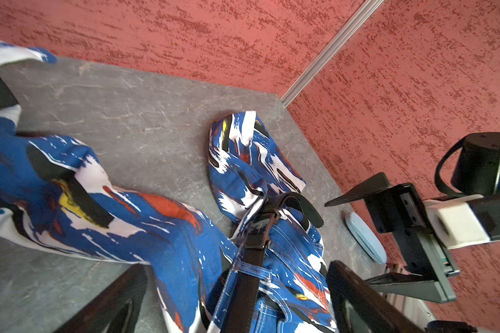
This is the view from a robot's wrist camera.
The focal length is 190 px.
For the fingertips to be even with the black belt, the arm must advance 2.5 inches.
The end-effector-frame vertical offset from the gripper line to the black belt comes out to 7.1 inches down.
